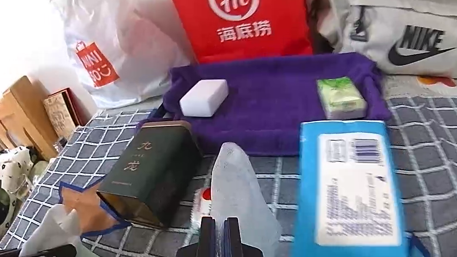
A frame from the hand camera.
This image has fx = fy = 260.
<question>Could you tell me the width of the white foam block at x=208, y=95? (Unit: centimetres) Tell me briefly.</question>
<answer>The white foam block at x=208, y=95 measures 6.9 centimetres across.</answer>
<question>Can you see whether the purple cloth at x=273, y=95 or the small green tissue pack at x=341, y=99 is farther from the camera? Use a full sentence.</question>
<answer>Comparing how far the purple cloth at x=273, y=95 and the small green tissue pack at x=341, y=99 are from the camera, the farther is the purple cloth.</answer>
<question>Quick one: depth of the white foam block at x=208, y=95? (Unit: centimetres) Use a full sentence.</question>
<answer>The white foam block at x=208, y=95 has a depth from the camera of 38.9 centimetres.</answer>
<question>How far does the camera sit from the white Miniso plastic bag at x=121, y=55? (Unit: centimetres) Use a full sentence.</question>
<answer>The depth of the white Miniso plastic bag at x=121, y=55 is 41.7 centimetres.</answer>
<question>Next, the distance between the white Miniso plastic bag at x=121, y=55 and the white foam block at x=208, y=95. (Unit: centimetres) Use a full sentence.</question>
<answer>The Euclidean distance from the white Miniso plastic bag at x=121, y=55 to the white foam block at x=208, y=95 measures 18.4 centimetres.</answer>
